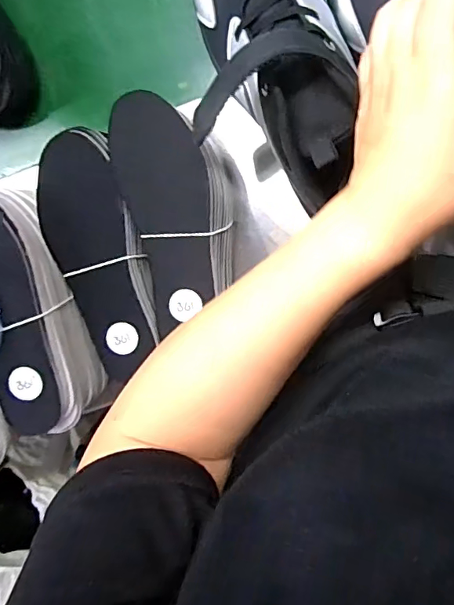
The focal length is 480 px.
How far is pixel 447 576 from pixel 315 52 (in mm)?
281

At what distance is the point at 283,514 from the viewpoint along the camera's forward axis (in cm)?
18.2

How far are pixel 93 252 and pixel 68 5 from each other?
22.6cm

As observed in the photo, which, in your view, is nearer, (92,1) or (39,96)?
(92,1)

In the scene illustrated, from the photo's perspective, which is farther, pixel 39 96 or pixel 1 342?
pixel 39 96

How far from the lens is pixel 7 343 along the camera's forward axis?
420mm

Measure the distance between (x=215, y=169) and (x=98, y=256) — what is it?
121mm

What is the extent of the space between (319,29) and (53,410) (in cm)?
35.4

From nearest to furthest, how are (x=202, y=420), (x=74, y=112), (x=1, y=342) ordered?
(x=202, y=420) < (x=1, y=342) < (x=74, y=112)

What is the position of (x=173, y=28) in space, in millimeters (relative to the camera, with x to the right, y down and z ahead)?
(-45, -249, 428)

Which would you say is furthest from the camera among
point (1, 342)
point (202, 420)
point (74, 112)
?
point (74, 112)

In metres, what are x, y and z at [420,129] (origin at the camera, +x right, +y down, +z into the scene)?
(0.084, -0.076, 0.189)

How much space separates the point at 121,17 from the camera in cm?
43.4

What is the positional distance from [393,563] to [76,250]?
0.343 metres

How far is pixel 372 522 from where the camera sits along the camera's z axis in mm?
170

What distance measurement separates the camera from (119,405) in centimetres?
28.6

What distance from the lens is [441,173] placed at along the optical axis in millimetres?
192

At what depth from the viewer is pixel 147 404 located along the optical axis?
0.274 metres

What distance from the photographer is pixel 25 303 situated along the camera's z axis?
0.406 meters

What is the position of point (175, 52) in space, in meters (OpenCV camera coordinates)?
(-0.043, -0.230, 0.434)

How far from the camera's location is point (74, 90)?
18.53 inches

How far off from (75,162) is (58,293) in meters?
0.108
